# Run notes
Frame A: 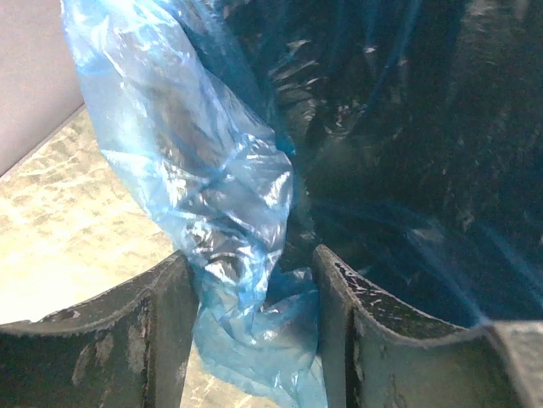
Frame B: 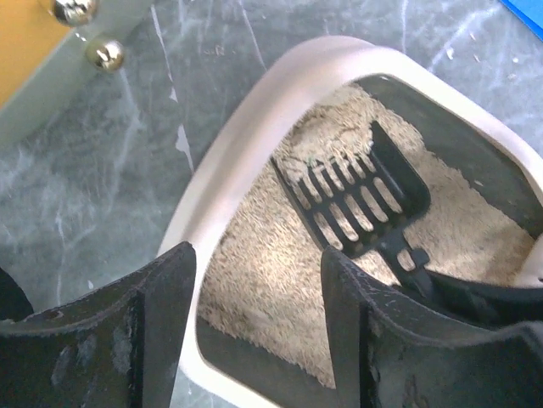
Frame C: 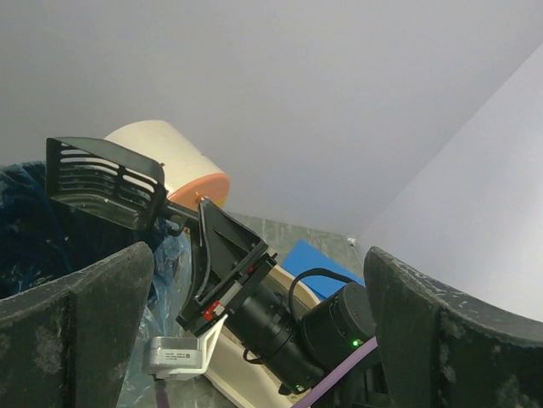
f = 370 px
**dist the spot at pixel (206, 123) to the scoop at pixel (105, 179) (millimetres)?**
473

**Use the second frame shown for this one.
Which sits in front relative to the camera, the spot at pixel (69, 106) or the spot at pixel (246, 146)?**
spot at pixel (246, 146)

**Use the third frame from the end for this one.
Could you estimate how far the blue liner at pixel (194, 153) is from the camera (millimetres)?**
121

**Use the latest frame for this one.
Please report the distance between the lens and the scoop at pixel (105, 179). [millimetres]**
371

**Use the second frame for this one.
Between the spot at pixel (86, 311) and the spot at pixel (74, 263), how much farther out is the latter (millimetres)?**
210

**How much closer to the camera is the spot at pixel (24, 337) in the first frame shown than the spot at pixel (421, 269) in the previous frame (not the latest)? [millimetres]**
225

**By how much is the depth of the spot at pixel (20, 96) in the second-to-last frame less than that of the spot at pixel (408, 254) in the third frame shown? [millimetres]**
897

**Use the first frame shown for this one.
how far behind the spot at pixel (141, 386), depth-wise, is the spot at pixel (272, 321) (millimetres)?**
36

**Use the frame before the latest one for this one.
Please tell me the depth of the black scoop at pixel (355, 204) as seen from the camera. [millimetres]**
311

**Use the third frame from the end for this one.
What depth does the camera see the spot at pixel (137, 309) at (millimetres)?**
81

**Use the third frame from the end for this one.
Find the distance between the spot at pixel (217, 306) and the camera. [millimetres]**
119

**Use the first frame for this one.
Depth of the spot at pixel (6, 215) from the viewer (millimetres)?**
360

